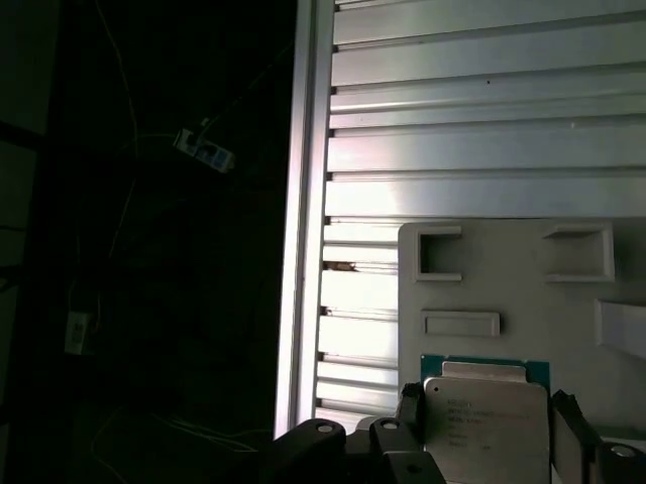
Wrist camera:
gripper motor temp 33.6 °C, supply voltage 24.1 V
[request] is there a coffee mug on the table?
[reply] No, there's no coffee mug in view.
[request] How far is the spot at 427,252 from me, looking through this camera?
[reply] Roughly 12.2 in.
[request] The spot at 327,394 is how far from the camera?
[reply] Around 12.8 in.
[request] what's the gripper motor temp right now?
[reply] 33.6 °C
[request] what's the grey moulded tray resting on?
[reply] It's resting on a ribbed metal surface.
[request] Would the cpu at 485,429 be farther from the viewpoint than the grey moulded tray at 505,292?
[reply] No
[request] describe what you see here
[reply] A wrist-camera view of a dark gripper around a CPU over a grey moulded tray on a ribbed metal table, with a dark area and some loose cables off to the left.
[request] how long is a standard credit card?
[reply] A standard credit card is about 85.6 mm long.
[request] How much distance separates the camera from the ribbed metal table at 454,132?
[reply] That's 12.5 in.
